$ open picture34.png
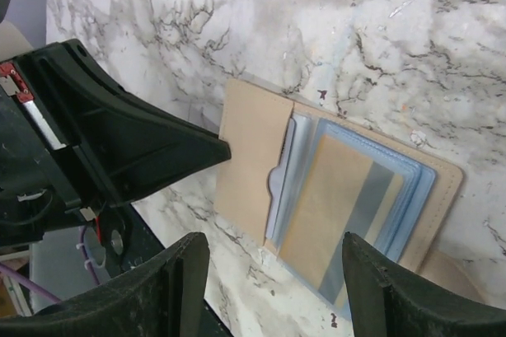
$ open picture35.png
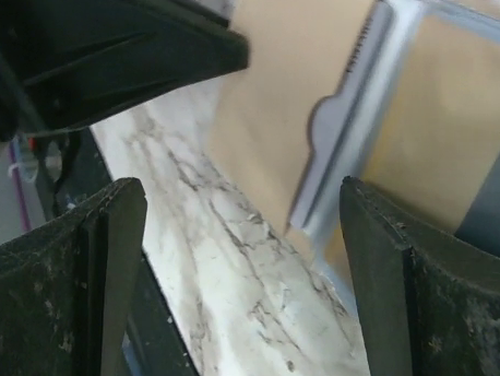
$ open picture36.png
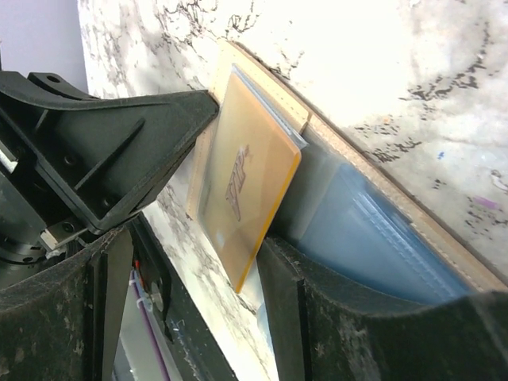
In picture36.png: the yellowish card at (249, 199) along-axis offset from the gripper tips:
0.8 cm
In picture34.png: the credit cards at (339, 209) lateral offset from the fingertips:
3.6 cm right
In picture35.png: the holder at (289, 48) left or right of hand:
Right
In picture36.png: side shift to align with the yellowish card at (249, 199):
2.3 cm right
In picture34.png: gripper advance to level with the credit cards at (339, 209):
4.4 cm
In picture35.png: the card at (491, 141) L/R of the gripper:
Right
